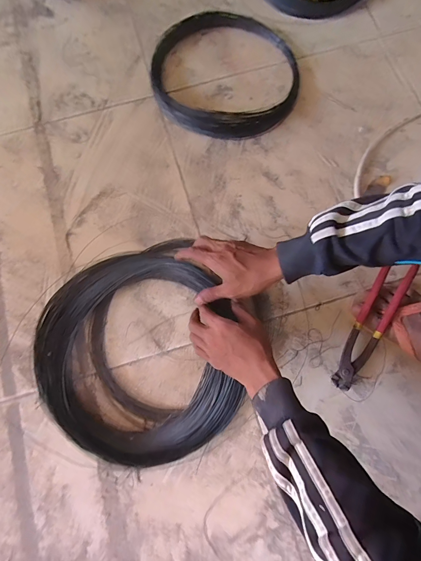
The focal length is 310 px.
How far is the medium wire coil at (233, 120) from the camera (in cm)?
58.9
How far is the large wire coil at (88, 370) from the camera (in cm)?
48.0
